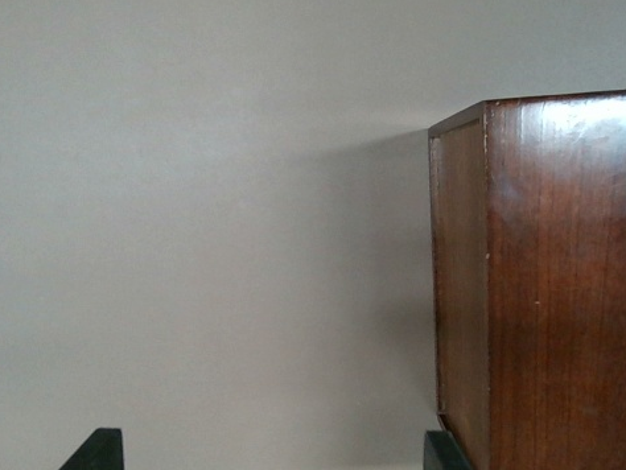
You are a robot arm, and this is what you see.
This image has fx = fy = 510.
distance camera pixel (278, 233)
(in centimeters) roughly 60.1 cm
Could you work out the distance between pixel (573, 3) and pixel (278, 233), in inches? roughly 16.0 in
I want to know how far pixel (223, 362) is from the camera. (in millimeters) roughly 619 mm
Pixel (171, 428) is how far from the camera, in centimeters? roughly 63.1 cm
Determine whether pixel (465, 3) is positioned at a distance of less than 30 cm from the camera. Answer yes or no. no
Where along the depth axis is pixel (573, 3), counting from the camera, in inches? roughly 22.2 in
